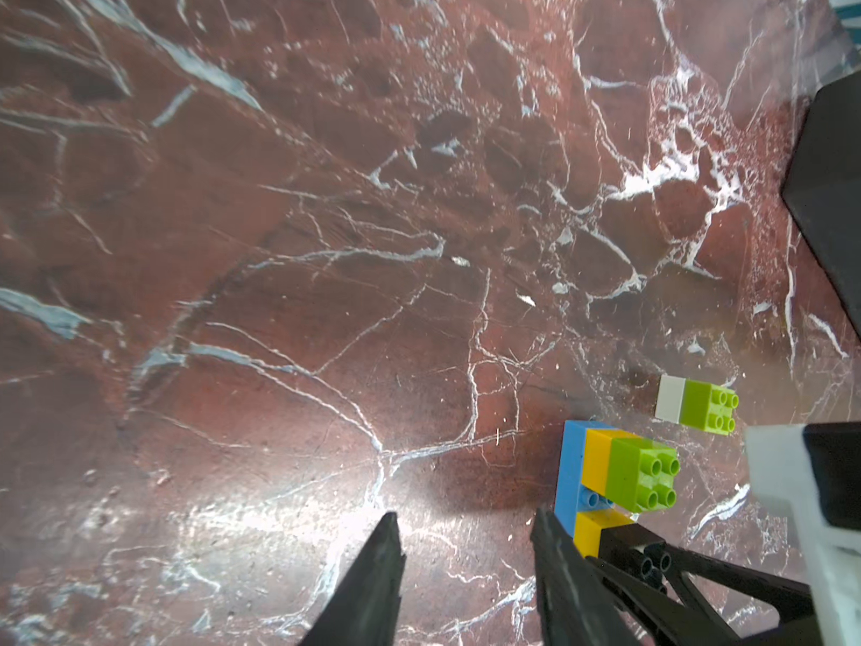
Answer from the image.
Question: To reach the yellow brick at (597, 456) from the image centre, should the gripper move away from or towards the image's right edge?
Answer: towards

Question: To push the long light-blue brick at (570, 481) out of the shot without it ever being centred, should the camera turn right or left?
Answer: left

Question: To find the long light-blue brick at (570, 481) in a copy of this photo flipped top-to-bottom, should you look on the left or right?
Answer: right

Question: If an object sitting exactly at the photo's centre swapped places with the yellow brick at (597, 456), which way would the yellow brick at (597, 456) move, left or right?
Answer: left

